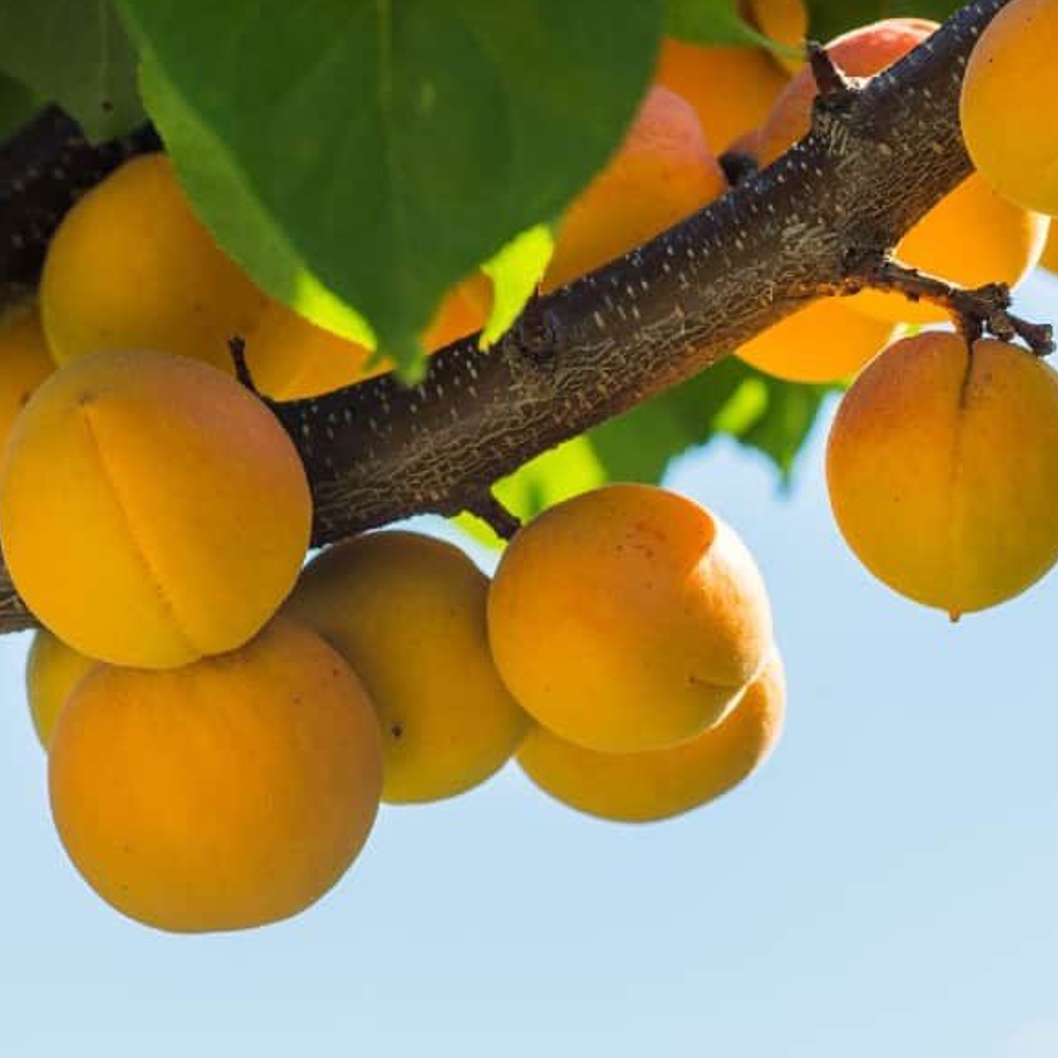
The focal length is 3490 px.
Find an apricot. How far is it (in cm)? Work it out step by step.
Pixel: (218, 784)
Endpoints: (59, 833), (376, 731)
Size in the image = sqrt((376 - 59)**2 + (833 - 731)**2) = 333 px
Physical size ~ 5.0 cm
Depth = focal length * physical size / size in the image = 3490 * 5.0 / 333 = 52.4 cm
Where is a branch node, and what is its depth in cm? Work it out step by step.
Pixel: (958, 304)
Endpoints: (861, 268), (1053, 339)
Size in the image = sqrt((1053 - 861)**2 + (339 - 268)**2) = 205 px
Physical size ~ 3.1 cm
Depth = focal length * physical size / size in the image = 3490 * 3.1 / 205 = 52.8 cm
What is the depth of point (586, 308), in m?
0.550
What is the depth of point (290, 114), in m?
0.406
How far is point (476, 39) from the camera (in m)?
0.414
